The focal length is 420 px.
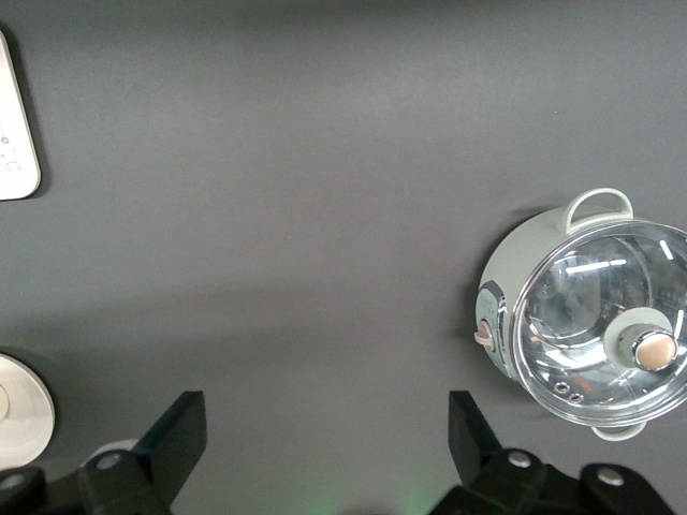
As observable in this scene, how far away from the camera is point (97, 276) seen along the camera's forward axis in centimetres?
57.8

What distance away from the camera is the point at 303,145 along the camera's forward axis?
1.752ft

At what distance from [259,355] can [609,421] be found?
1.486 feet

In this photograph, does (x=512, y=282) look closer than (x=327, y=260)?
Yes

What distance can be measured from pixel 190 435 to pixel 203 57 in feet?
1.636

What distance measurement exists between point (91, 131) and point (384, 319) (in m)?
0.462

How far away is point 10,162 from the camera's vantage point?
0.539 m

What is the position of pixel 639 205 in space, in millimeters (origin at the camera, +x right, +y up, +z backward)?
(392, 72, -550)

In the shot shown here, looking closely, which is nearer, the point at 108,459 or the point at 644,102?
the point at 108,459

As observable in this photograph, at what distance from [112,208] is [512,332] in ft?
1.745

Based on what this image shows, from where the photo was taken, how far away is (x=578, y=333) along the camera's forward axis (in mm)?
541

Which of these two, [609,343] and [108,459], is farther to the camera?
[609,343]

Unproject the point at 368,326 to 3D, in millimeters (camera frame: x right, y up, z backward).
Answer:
(32, -96, -593)

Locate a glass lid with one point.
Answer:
(585,321)

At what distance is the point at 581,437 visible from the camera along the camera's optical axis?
0.635m

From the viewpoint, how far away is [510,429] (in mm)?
631

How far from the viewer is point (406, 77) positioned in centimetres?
51.4

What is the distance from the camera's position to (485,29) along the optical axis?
0.501m
